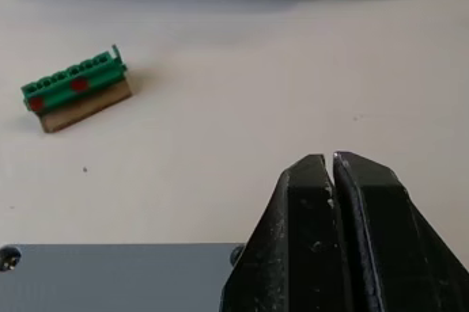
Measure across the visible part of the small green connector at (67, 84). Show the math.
True size ≈ 4.6 cm
Edges: (26, 103), (121, 60)
Size in the image = √((121 - 26)² + (103 - 60)²) = 104 px
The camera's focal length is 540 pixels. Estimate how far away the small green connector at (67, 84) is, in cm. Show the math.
Distance from the camera = focal length × true size / size in the image = 540 × 4.6 / 104 = 23.9 cm
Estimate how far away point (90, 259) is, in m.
0.148
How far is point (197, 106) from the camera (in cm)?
25.3
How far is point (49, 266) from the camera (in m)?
0.148
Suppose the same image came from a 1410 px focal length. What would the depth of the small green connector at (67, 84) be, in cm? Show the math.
Distance from the camera = focal length × true size / size in the image = 1410 × 4.6 / 104 = 62.4 cm
